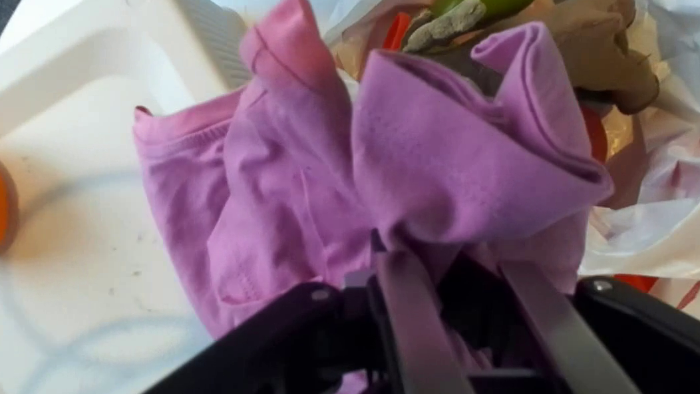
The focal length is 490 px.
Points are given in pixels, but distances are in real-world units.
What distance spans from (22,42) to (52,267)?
0.133 meters

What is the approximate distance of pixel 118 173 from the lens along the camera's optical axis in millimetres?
283

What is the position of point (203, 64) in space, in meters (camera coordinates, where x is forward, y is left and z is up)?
(0.267, 0.082, 0.073)

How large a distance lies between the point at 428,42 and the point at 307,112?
0.258m

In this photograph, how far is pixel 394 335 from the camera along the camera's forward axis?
0.096 m

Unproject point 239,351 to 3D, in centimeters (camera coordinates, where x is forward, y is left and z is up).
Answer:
(9.4, 2.1, -3.0)

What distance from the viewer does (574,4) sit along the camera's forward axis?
1.015 feet

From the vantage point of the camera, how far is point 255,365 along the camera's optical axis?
3.57 inches

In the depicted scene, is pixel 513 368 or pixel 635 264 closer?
pixel 513 368

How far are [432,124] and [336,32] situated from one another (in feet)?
0.873

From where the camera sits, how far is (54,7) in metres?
0.415

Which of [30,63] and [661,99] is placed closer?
[30,63]

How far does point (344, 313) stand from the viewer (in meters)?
0.119

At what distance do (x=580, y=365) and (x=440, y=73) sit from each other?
0.247 ft

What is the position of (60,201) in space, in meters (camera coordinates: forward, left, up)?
(0.285, 0.174, -0.003)

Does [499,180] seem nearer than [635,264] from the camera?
Yes

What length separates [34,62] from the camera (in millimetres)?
268

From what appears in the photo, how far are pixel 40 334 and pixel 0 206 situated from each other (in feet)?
0.283

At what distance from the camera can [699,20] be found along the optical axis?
13.86 inches

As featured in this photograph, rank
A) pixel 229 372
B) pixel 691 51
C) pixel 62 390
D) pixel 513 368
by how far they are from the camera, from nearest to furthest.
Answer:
pixel 229 372 → pixel 513 368 → pixel 62 390 → pixel 691 51

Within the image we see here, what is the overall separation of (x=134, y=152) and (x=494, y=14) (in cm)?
27.2

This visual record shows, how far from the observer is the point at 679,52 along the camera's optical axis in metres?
0.379

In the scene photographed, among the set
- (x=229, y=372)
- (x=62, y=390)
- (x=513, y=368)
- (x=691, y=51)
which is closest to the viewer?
(x=229, y=372)
